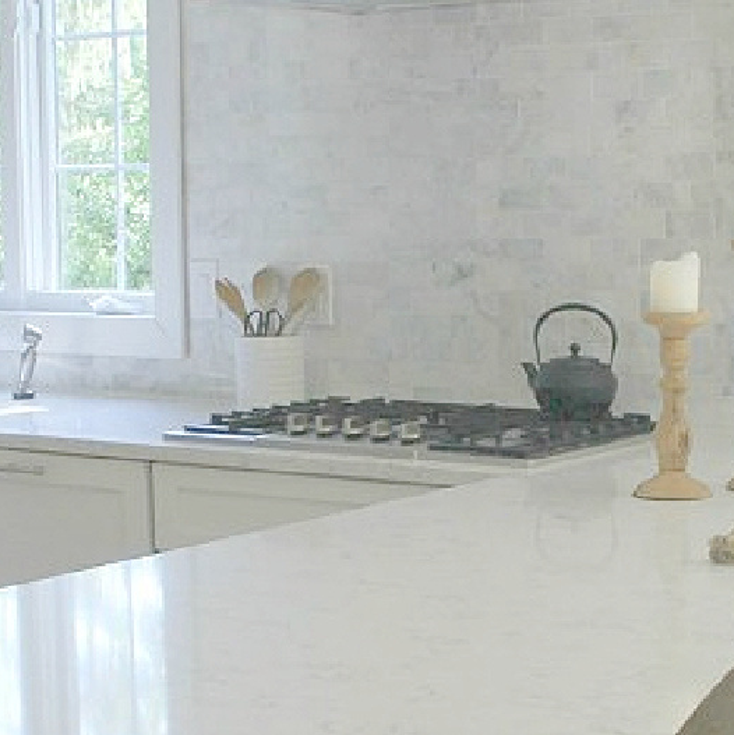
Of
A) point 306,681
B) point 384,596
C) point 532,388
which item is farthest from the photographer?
point 532,388

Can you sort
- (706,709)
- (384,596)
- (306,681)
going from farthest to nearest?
(384,596), (306,681), (706,709)

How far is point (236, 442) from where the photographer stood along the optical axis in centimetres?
391

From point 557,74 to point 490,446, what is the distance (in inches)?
38.6

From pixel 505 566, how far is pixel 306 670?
60 cm

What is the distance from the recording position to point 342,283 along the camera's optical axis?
462 cm

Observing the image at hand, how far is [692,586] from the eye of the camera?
2.33m

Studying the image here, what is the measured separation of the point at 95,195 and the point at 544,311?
1420 millimetres

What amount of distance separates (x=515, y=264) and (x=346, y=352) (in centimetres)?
49

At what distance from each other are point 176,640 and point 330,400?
229cm

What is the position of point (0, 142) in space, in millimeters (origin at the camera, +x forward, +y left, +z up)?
(5330, 927, 568)

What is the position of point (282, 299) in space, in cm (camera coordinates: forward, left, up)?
(474, 19, 15)

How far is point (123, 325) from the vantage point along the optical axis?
502 cm

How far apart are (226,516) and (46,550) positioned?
484 mm

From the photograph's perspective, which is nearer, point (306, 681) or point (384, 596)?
point (306, 681)

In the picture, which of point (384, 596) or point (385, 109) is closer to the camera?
point (384, 596)

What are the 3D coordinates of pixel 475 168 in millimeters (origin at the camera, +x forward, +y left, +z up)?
(4401, -228, 420)

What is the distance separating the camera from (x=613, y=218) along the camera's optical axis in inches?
165

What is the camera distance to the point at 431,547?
2.61 meters

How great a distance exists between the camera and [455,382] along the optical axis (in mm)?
4459

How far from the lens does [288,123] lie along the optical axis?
15.4 ft

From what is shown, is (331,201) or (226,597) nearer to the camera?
(226,597)

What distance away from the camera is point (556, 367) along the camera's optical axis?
155 inches
